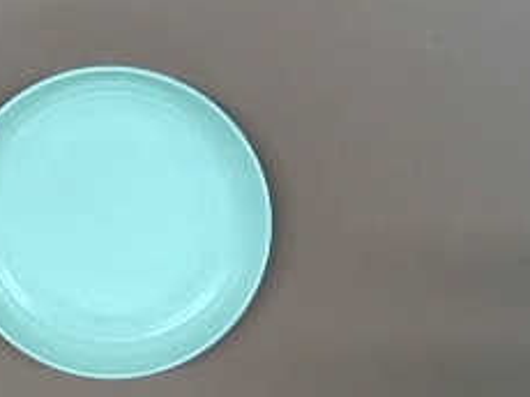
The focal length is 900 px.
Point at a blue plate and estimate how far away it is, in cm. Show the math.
Pixel: (111, 213)
Edges: (111, 68), (111, 377)
Apparent size = 377 - 68 = 309 px
True size ≈ 19.8 cm
Distance from the camera = focal length · true size / apparent size = 900 · 19.8 / 309 = 57.7 cm
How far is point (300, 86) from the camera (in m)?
0.562
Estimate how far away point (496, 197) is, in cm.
57.2
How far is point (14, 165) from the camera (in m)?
0.566
